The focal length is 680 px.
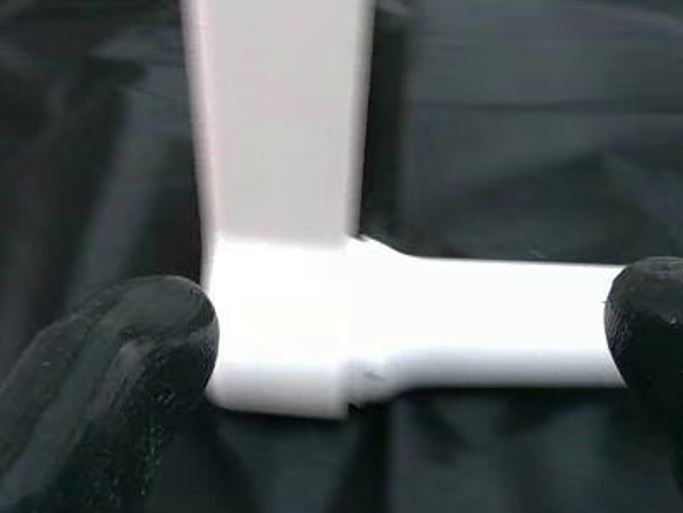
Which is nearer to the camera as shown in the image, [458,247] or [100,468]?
[100,468]

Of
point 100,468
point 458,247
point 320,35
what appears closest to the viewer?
point 100,468

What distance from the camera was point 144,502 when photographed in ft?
0.252

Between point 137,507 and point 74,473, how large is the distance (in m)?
0.014

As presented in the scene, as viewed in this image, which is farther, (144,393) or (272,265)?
(272,265)

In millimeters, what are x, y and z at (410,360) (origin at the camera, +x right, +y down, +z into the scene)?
(17, 26, 170)

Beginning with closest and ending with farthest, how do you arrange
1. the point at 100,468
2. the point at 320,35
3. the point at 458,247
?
the point at 100,468 < the point at 320,35 < the point at 458,247

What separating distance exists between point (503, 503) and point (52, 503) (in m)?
0.117

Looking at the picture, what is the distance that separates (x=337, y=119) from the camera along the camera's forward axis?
0.505 ft

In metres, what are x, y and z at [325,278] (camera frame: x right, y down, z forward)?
(-0.004, 0.006, 0.167)

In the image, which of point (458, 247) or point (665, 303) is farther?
point (458, 247)

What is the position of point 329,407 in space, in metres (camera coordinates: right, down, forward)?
(-0.003, 0.037, 0.167)

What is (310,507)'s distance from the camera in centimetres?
15.1

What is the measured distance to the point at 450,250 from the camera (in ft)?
0.791

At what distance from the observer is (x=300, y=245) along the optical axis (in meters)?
0.168

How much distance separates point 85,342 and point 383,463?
0.333 ft

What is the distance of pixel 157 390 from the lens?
0.254 feet

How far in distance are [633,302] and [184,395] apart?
0.061m

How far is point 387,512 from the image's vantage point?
151mm

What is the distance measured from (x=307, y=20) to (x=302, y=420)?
0.093 meters

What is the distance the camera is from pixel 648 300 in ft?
0.293

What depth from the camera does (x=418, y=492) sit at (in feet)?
0.506
